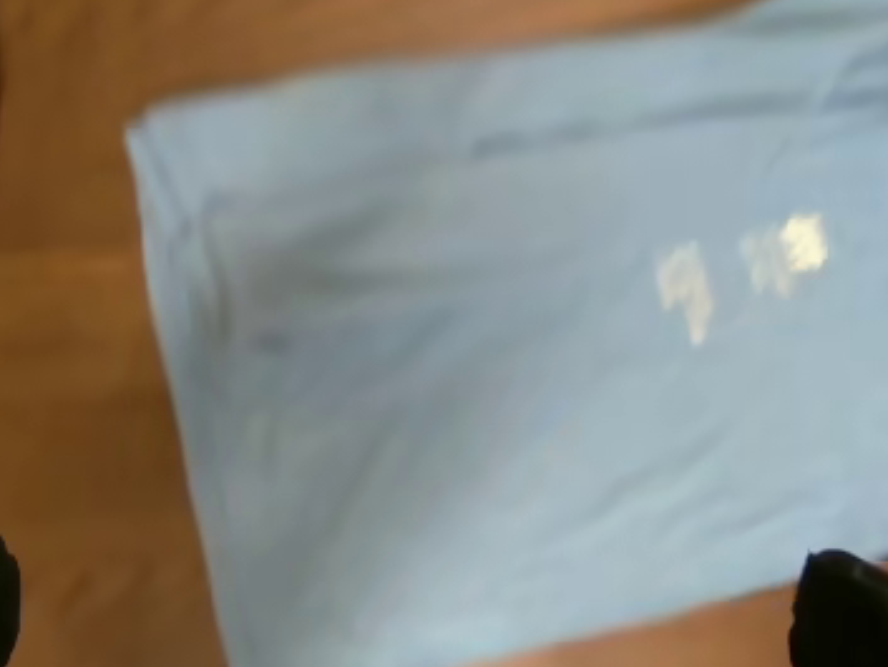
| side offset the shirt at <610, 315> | 9.9cm to the right |
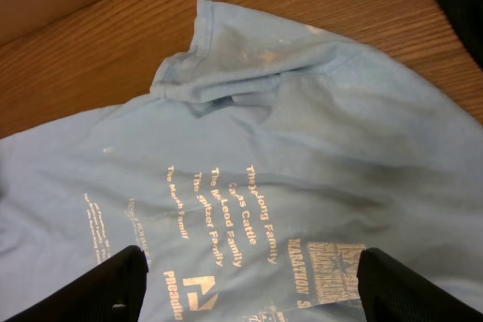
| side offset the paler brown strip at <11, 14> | 29.0cm to the left |
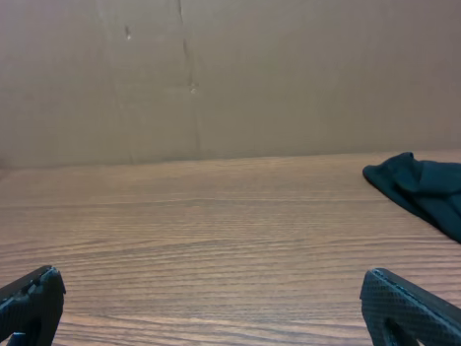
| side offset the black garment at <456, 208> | 28.7cm to the right |
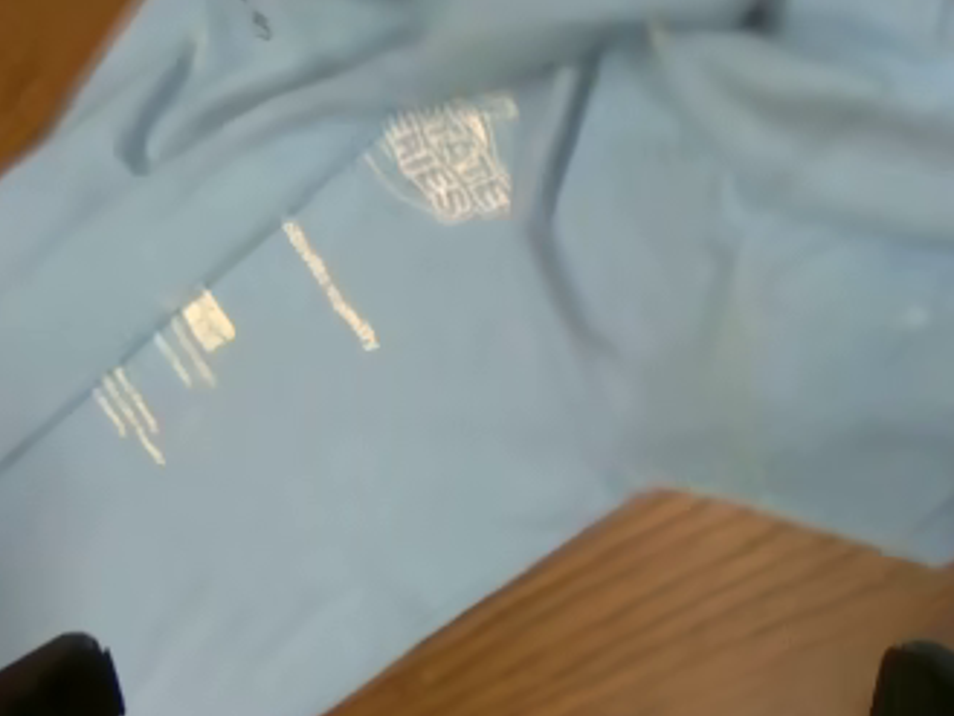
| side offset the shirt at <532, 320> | 1.3cm to the right |
